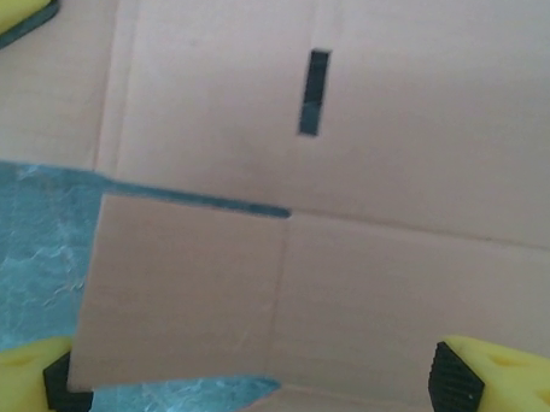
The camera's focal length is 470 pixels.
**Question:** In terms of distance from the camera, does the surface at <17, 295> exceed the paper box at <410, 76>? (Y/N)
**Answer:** Y

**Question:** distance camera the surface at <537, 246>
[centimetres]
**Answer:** 10.9

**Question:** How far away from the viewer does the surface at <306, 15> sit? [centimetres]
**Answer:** 10.3

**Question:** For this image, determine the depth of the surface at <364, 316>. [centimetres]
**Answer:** 10.6

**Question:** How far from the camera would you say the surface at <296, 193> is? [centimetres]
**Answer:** 10.5

